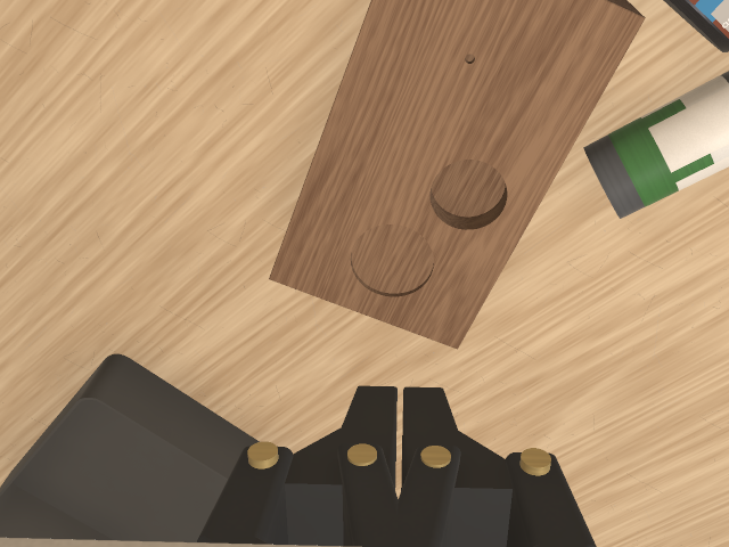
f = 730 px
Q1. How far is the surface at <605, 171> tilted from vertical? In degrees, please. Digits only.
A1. 52

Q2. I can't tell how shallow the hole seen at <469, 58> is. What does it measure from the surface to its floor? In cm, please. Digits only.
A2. 0.4

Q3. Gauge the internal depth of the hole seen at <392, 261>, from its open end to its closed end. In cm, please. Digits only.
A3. 0.3

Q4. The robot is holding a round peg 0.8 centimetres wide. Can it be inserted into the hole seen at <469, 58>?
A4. no

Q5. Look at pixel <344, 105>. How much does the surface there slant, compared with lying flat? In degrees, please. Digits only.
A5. 0

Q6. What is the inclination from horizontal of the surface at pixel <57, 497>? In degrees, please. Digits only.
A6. 0

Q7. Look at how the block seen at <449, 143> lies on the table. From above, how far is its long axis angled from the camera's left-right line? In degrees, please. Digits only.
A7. 69

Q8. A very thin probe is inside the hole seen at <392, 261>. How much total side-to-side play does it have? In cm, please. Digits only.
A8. 4.6

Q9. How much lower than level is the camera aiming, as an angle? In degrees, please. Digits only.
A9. 58

